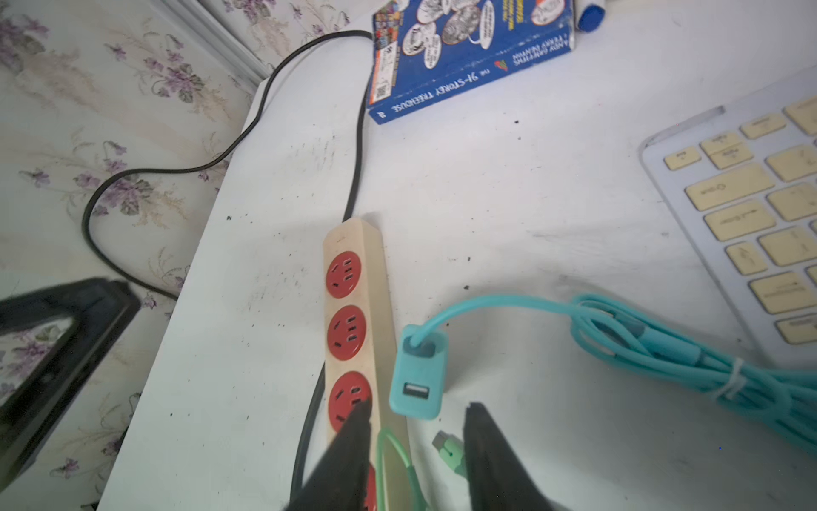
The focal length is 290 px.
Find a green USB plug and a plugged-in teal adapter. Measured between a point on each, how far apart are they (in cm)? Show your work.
Green USB plug: at (447, 442), depth ≈ 17.4 cm
Plugged-in teal adapter: at (418, 380), depth ≈ 14.3 cm
Gap across the image ≈ 5.2 cm
Depth gap = 17.4 - 14.3 = 3.1 cm
Total distance = sqrt(gap across the image^2 + depth gap^2) = sqrt(5.2^2 + 3.1^2) = 6.1 cm
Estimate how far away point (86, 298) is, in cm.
11.9
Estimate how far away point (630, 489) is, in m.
0.13
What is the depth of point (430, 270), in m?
0.23
